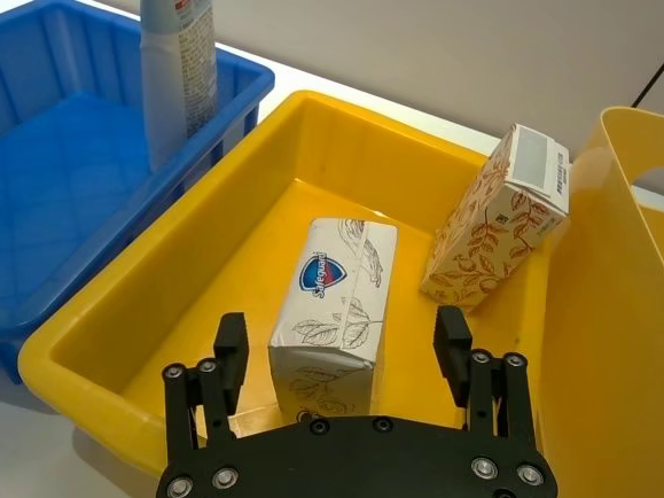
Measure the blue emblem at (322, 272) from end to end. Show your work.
True size ≈ 1.5 cm
Edges: (305, 290), (335, 260)
Size in pixels = √((335 - 305)² + (290 - 260)²) = 42 px
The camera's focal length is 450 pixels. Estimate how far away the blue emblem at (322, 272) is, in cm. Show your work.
Depth = focal length × true size / size in pixels = 450 × 1.5 / 42 = 16.1 cm
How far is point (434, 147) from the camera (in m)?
0.286
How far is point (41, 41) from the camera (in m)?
0.323
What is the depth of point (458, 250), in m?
0.254
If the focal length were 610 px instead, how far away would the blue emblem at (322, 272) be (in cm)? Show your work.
Depth = focal length × true size / size in pixels = 610 × 1.5 / 42 = 21.8 cm
